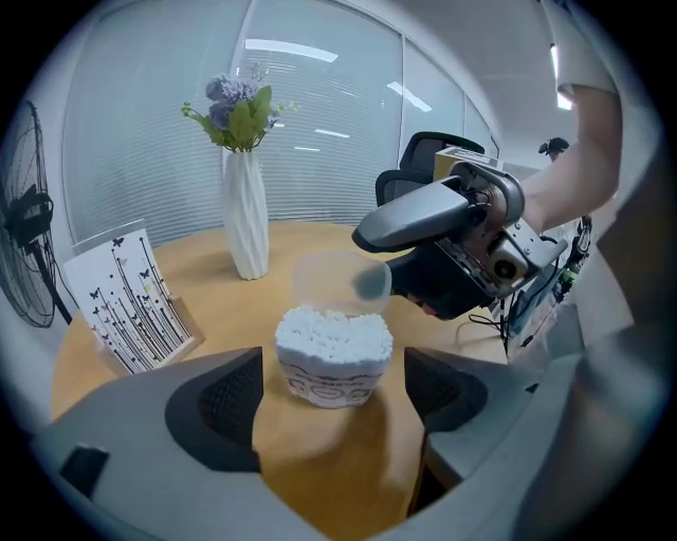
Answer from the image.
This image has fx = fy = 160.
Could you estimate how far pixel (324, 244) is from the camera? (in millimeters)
476mm
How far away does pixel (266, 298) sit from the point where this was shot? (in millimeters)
228mm
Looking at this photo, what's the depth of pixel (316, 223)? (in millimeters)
784mm
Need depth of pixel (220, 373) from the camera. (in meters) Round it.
0.04m
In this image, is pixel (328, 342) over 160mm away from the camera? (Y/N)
N
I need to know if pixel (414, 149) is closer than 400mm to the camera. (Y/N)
N
